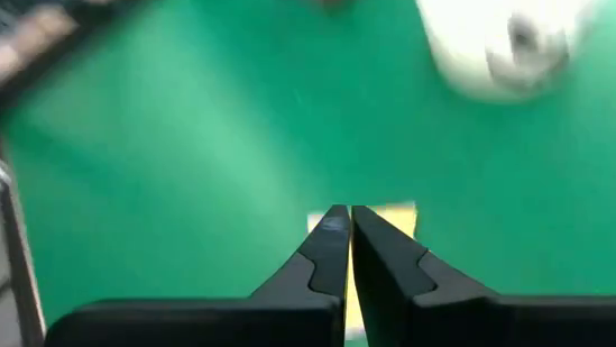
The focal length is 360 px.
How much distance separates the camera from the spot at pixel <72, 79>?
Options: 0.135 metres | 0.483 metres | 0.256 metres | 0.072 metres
0.483 metres

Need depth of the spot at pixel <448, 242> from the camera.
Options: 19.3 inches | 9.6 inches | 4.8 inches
9.6 inches

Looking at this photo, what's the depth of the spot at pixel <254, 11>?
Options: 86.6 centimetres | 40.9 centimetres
40.9 centimetres

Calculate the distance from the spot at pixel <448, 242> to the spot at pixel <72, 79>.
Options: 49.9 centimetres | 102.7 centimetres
49.9 centimetres

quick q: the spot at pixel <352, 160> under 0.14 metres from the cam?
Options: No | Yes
No

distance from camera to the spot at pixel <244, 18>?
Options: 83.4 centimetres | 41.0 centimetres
41.0 centimetres

